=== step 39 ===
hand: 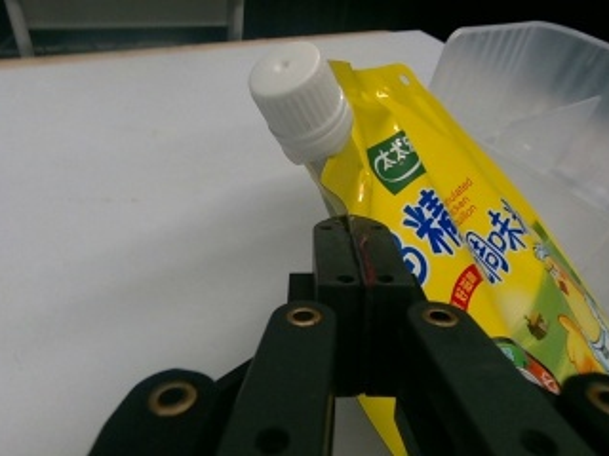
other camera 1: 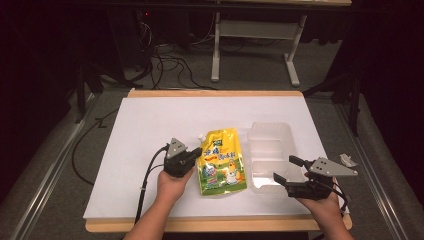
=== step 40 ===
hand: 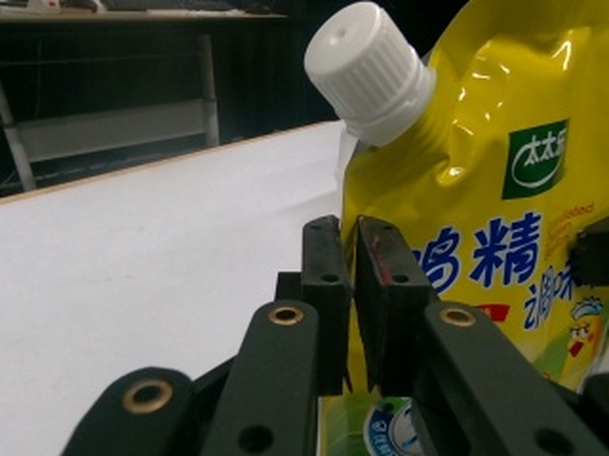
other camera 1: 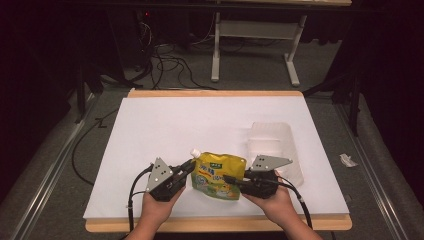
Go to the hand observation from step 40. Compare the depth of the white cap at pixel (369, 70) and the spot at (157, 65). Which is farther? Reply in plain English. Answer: Of the white cap at pixel (369, 70) and the spot at (157, 65), the more remote from the camera is the spot at (157, 65).
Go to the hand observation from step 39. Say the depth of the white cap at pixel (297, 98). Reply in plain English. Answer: By my estimate, the white cap at pixel (297, 98) is 118mm from the camera.
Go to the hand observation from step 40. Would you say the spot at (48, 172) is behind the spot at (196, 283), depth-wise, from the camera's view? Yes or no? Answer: Yes.
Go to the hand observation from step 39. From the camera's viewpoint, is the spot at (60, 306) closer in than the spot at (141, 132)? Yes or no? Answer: Yes.
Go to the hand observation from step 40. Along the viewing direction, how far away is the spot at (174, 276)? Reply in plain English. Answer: The image puts the spot at (174, 276) at a depth of 316mm.
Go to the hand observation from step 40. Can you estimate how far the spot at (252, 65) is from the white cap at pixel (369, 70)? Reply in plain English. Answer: The white cap at pixel (369, 70) and the spot at (252, 65) are 1881mm apart.
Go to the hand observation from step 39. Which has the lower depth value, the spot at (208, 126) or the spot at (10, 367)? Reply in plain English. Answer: For the spot at (208, 126) versus the spot at (10, 367), closer to the camera is the spot at (10, 367).
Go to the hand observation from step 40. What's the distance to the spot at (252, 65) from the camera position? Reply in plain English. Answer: From the lens, the spot at (252, 65) is about 1829mm away.
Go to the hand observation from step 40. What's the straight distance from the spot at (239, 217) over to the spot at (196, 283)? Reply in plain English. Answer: The distance from the spot at (239, 217) to the spot at (196, 283) is 101mm.
